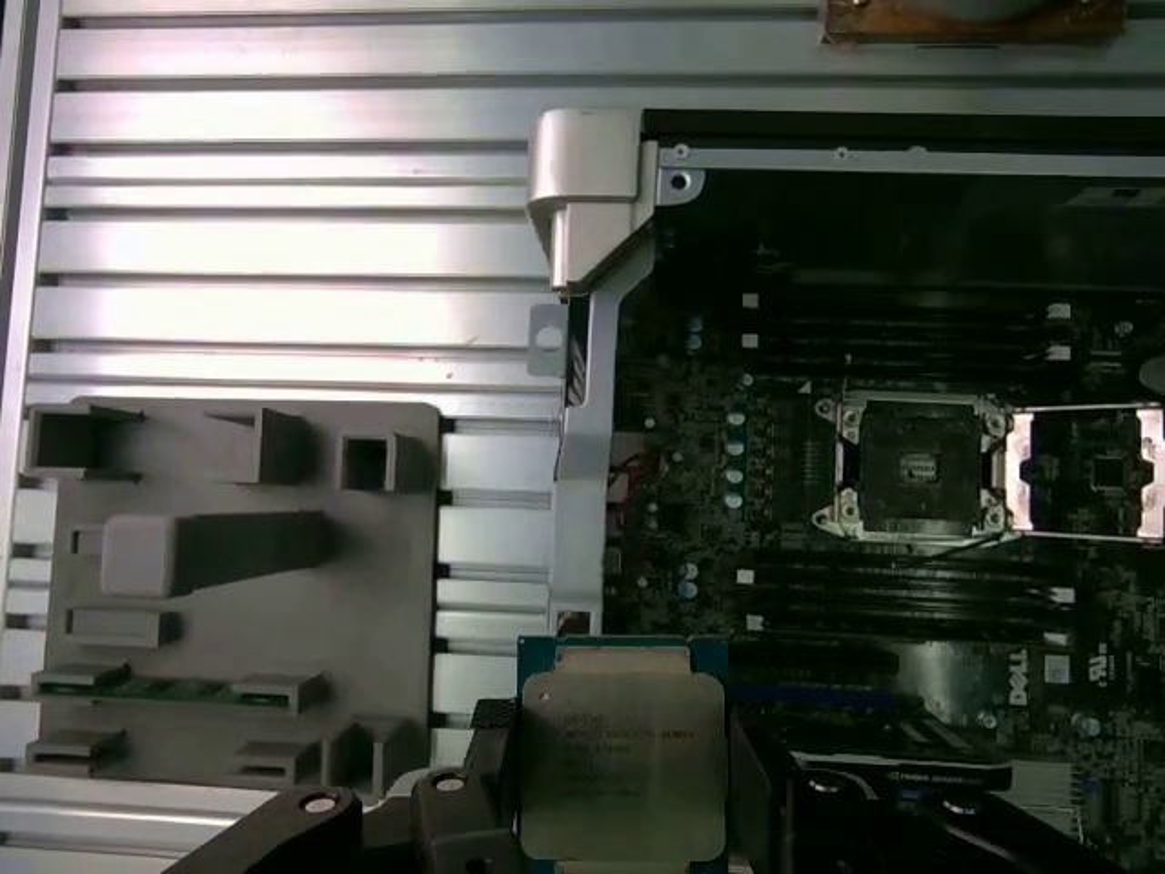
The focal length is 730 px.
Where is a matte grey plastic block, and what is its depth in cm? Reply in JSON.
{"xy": [155, 556], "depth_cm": 25.4}
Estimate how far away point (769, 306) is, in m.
0.363
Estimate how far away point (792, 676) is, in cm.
35.5
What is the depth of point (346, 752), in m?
0.357
